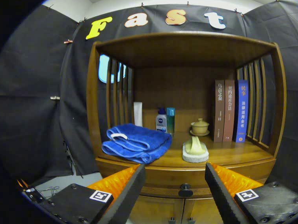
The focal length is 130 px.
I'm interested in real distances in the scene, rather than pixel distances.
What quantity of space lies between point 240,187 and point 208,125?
0.475 metres

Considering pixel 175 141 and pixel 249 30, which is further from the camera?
pixel 249 30

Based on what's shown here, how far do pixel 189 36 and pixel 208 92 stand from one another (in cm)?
37.9

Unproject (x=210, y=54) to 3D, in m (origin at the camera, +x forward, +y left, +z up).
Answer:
(0.363, -0.200, 0.229)

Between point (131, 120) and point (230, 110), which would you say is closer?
point (230, 110)

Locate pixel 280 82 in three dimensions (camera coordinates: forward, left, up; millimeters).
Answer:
(199, -338, 93)

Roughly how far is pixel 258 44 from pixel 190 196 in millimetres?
508

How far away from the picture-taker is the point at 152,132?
1.397 feet

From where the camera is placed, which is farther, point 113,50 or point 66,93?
point 66,93

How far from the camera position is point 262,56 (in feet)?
0.874

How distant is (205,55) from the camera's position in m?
0.378

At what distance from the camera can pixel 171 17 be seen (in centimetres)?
87.9

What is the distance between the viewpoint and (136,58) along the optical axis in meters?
0.454

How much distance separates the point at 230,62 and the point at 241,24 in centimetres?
99.6

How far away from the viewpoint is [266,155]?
0.238m

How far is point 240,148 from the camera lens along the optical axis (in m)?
0.331

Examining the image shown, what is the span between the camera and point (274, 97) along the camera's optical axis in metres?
0.576

